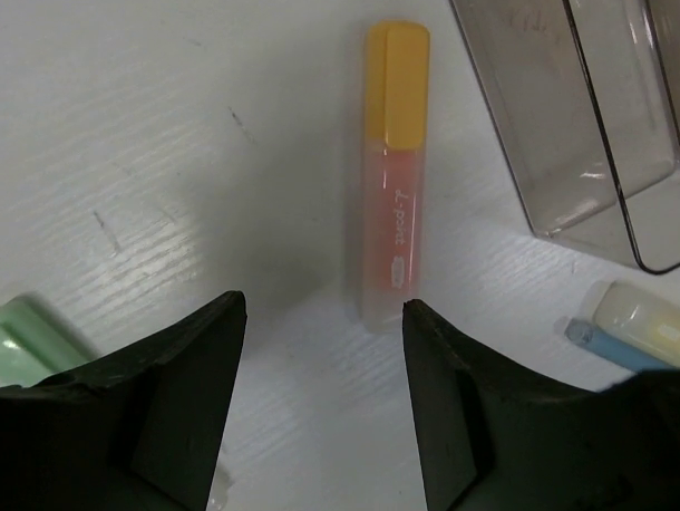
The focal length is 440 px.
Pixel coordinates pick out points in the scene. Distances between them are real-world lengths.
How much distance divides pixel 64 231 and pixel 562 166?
20.2 cm

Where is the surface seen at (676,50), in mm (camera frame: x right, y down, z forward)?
(143, -87, 185)

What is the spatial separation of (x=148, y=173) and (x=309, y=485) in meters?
0.152

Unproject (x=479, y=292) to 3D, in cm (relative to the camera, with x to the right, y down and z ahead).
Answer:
(6.2, 1.6, 19.3)

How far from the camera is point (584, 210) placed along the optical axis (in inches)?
7.62

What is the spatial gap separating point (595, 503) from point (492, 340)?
16.2 centimetres

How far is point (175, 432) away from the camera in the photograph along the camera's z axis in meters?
0.091

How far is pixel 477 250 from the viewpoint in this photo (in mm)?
189

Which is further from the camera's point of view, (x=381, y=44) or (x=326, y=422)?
(x=326, y=422)

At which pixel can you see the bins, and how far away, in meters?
(562, 131), 0.185 meters

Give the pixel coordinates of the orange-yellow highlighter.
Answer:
[392,175]

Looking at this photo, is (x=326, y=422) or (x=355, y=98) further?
(x=326, y=422)

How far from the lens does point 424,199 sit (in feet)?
0.592

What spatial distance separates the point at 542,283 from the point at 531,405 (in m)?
0.162

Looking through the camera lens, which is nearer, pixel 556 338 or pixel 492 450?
pixel 492 450

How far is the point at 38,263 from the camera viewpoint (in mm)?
161

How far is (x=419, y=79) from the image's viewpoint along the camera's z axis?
155 mm

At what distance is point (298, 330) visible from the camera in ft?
0.600

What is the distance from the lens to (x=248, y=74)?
16.0cm
